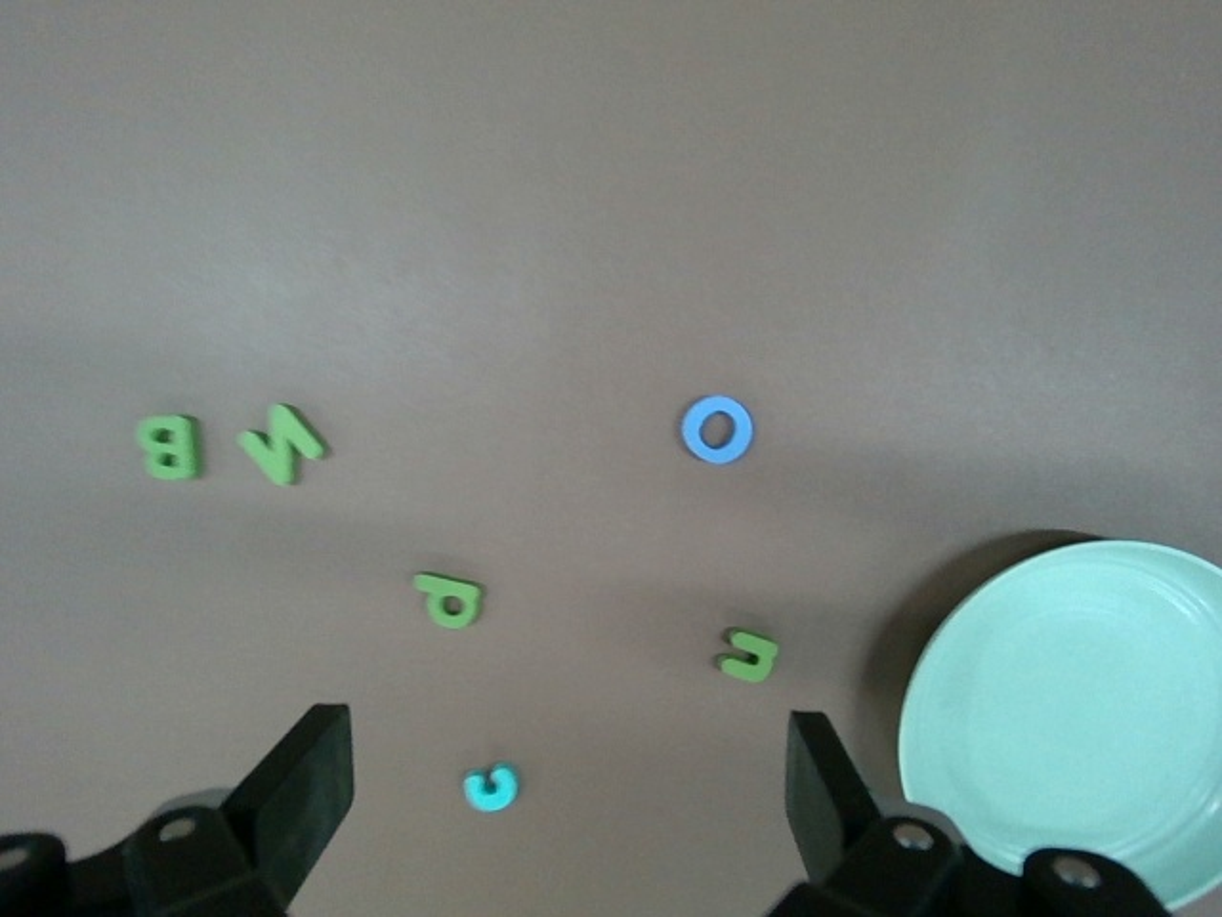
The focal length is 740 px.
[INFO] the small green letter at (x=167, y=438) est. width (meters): 0.027
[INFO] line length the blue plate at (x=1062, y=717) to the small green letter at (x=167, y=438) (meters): 0.477
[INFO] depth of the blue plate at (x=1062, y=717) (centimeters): 38.0
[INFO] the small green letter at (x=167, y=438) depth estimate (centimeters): 36.4
